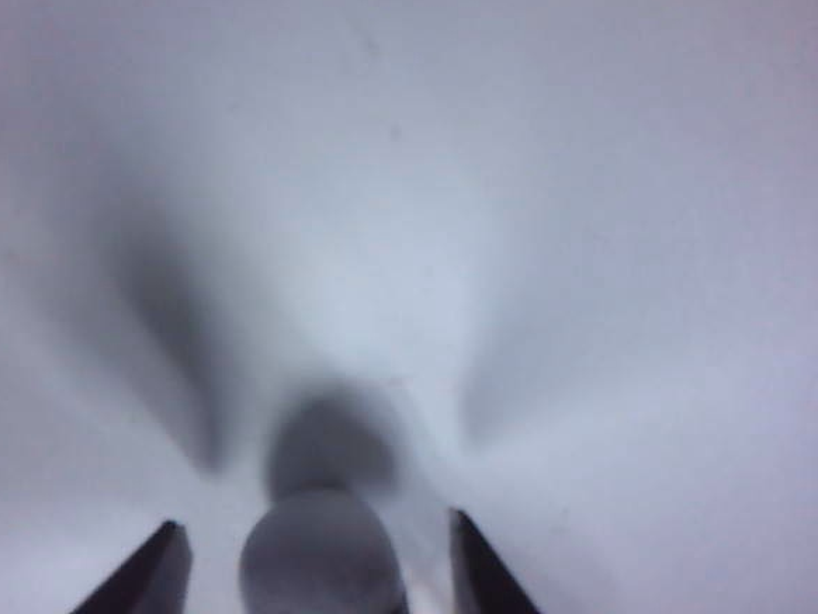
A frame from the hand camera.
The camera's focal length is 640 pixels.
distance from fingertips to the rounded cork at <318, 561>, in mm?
4
